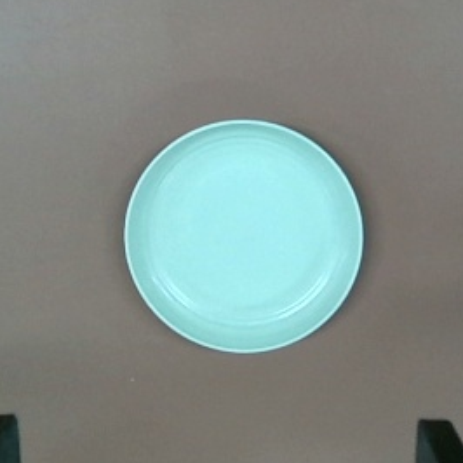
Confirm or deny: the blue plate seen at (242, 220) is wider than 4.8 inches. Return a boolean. True
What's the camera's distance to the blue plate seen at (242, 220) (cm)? 57.9 centimetres
